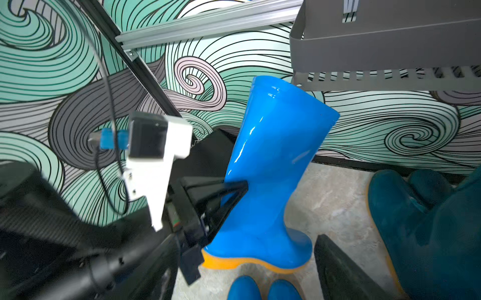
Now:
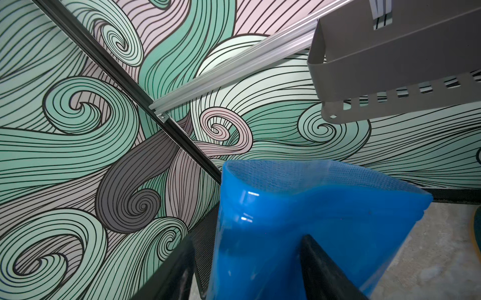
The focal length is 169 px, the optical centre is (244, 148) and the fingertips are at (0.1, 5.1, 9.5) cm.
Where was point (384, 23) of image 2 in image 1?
[351, 19]
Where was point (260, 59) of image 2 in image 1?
[248, 20]
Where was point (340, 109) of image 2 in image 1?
[305, 80]
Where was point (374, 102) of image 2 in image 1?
[328, 78]
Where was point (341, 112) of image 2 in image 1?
[305, 83]
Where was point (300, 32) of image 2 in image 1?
[285, 5]
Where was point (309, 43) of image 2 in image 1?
[293, 17]
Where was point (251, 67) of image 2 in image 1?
[238, 25]
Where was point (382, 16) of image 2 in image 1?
[350, 13]
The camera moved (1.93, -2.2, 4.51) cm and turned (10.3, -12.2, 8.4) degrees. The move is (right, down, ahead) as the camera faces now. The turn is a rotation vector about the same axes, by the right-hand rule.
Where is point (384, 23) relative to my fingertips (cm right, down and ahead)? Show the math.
In image 1: (351, 19)
Lens distortion: small, but non-square pixels can throw off triangulation
Depth ~ 19.3 cm
Right of the camera ~ 16.1 cm
Down from the camera ~ -13.4 cm
From the fingertips = (right, down, depth) - fingertips = (16.1, -13.4, 19.3) - (0.1, 5.1, 9.5) = (16.0, -18.5, 9.8) cm
Would closing now pinch that exact spot? no
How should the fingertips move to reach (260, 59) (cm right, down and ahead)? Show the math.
In image 1: (248, 20)
Lens distortion: small
With the camera's turn undone = (248, 20) rotated by (-10.3, 12.2, -8.4) degrees = (267, 59)
Parallax in x = 267 - 260 = 7 px, too small to triangulate
Depth ~ 27.9 cm
Right of the camera ~ 2.7 cm
Down from the camera ~ -13.7 cm
From the fingertips = (right, down, depth) - fingertips = (2.7, -13.7, 27.9) - (0.1, 5.1, 9.5) = (2.6, -18.8, 18.4) cm
Would closing now pinch that exact spot? no
